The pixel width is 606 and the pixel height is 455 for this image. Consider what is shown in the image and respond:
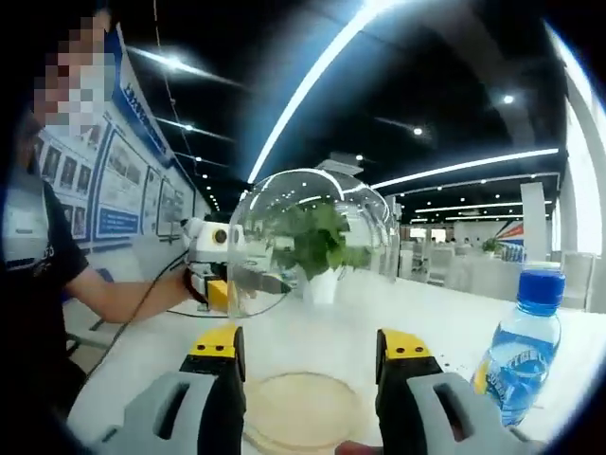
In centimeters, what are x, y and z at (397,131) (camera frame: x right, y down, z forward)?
(140.9, -164.3, 272.9)

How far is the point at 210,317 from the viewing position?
43.4cm

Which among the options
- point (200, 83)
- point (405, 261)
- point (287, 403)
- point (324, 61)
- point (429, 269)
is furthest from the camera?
point (405, 261)

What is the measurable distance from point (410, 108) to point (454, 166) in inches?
69.06

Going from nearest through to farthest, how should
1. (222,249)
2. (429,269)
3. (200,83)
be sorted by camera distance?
(222,249) < (200,83) < (429,269)

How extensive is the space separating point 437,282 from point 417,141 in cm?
231.3

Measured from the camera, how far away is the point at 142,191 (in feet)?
6.797

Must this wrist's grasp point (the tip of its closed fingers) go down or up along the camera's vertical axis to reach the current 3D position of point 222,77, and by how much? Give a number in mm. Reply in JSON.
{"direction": "up", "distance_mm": 2047}

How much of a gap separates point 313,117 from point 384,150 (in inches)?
58.19

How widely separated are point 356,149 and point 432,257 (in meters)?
2.344

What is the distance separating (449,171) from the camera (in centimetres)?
335.1

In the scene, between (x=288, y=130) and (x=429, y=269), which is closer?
(x=429, y=269)

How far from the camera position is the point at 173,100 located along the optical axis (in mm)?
1986

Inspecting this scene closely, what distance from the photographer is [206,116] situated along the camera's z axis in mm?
2559

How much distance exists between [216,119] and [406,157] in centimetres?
353.9

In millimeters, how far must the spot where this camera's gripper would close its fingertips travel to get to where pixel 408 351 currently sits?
66

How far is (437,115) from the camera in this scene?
6.805ft

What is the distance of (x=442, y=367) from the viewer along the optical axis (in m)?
0.237

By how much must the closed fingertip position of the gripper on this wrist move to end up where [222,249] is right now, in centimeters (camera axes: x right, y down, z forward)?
(-15.1, -2.8, 17.1)

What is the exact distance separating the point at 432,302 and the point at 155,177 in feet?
12.213

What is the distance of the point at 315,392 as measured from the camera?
0.193 m

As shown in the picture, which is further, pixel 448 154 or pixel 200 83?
pixel 448 154

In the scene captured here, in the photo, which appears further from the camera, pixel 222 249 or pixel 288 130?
pixel 288 130

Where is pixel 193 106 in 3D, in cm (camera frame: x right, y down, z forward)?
(-182.6, -196.8, 226.7)

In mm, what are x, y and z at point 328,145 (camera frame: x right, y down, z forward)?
(334, -1641, 3517)

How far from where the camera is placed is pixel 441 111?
1969 millimetres

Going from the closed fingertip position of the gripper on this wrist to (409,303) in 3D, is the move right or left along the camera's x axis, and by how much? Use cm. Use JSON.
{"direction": "right", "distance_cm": 34.1}
